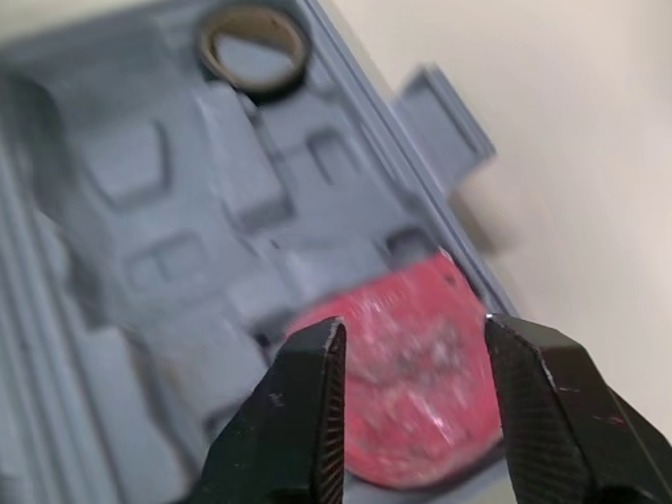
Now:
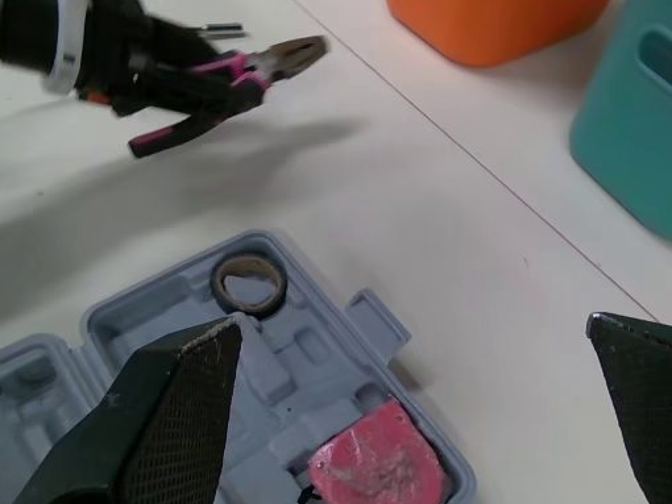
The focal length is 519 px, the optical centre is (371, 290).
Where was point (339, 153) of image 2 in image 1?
out of view
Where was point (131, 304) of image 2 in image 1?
[66, 51]
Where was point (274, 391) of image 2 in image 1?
[254, 209]
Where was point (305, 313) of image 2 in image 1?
[331, 107]
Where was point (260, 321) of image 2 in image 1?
[258, 108]
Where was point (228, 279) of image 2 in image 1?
[221, 39]
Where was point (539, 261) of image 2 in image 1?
out of view
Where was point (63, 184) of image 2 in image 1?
out of view
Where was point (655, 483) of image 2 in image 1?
on the gripper
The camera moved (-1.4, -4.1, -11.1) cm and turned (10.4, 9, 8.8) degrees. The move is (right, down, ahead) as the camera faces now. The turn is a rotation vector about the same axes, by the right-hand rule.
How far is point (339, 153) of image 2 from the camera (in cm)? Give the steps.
Match in image 1: out of view, so can't triangulate
Depth: about 40.8 cm
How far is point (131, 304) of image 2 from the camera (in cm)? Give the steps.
Match in image 1: (66, 51)
Lens distortion: small
With the camera's turn undone = (66, 51) rotated by (-10.4, -9, -8.8) degrees = (-62, 194)
Disparity in x = -62 - 131 = -193 px
Pixels from centre = -62 - 371 = -433 px
Depth = (focal length * move right - pixels from centre * move ahead) / disparity = (519 * (-1.4) - (-433) * (-11.1)) / (-193) = (-726.6 - 4806.3) / (-193) = -5532.9 / (-193) = 28.7 cm
